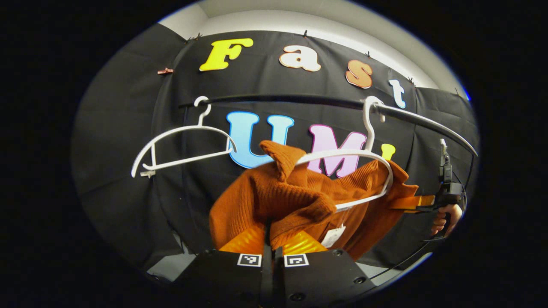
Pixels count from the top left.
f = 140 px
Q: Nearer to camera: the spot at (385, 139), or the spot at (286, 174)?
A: the spot at (286, 174)
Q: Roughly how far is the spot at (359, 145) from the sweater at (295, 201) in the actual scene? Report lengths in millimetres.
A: 728 mm
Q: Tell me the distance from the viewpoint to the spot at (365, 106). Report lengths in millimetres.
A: 141 mm
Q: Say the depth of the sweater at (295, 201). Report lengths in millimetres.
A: 108 mm
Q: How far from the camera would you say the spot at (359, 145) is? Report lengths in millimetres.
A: 653 mm
